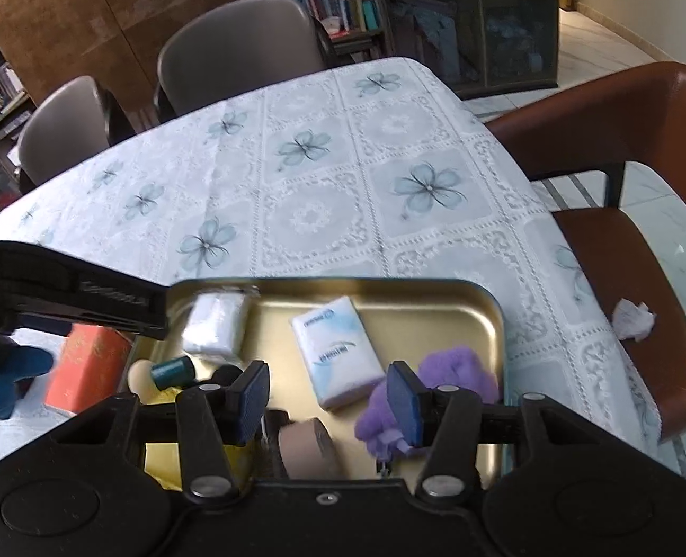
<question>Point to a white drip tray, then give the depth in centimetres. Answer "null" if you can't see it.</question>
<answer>null</answer>
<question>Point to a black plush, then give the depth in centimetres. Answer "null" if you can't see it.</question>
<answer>null</answer>
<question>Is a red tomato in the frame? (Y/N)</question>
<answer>N</answer>
<question>Okay, the tissue pack located at [336, 351] versus point [148, 1]: which one's closer to the camera? Answer "null" if you can't see it.</question>
<answer>The tissue pack located at [336, 351], it seems.</answer>
<question>Locate a white cotton packet and estimate the distance from the camera (centimetres). Answer "null" if you can't see it.</question>
<answer>[216, 328], 31.4 cm</answer>
<question>Locate a brown chair and estimate the distance from the camera (centimetres). Answer "null" if you can't see it.</question>
<answer>[626, 255], 62.5 cm</answer>
<question>Where in the image do you see a beige tape roll, and how far from the camera (in centimetres)? Answer "null" if you can't see it.</question>
<answer>[306, 449], 22.3 cm</answer>
